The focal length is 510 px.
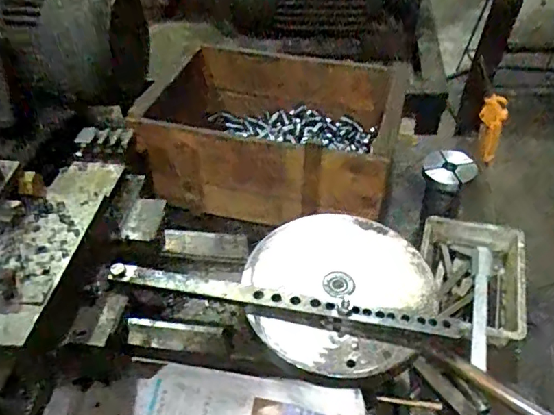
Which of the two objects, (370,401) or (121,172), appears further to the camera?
(121,172)

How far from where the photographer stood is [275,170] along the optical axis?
0.679 m

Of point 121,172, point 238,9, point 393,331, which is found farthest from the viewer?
point 238,9

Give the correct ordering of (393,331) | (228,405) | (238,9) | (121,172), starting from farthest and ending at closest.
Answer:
(238,9)
(121,172)
(228,405)
(393,331)

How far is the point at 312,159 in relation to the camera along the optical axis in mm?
627

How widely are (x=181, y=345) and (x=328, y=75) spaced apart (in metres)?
0.476

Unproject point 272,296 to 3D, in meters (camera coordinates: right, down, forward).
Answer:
(-0.004, 0.084, 0.475)

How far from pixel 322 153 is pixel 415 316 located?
229 millimetres

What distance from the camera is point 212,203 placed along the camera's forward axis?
2.449ft

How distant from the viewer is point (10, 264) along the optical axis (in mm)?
451

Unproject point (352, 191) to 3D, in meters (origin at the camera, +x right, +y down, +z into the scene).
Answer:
(0.095, -0.020, 0.635)

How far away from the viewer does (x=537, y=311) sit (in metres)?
1.458

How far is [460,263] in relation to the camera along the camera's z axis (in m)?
0.677

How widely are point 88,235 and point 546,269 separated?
1427 millimetres

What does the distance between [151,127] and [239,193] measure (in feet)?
0.536

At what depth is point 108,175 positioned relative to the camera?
1.998 ft

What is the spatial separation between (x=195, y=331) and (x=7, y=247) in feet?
0.619

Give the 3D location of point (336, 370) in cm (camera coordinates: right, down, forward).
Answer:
(5.1, 13.9, 43.2)

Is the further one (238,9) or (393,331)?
(238,9)

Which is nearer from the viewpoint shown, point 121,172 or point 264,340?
point 264,340

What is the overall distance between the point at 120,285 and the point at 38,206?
0.370 ft

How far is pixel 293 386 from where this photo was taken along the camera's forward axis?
21.15 inches

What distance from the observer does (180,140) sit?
0.645m
